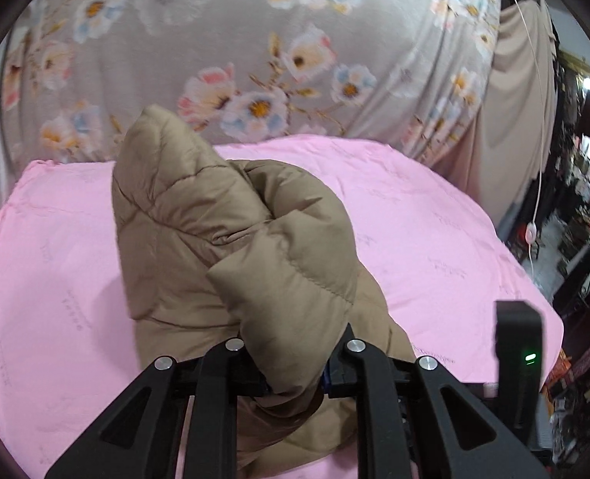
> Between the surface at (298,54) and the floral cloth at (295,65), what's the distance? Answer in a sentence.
My estimate is 37mm.
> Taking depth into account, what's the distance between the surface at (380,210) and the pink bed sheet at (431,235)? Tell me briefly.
Close to 144mm.
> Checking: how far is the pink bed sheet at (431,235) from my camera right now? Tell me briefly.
Around 516mm.
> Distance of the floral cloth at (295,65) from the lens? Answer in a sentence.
It's about 570mm away.
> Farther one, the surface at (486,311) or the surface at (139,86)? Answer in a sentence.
The surface at (139,86) is the more distant one.
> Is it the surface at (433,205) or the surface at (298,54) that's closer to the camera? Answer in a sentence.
The surface at (298,54) sits closer.
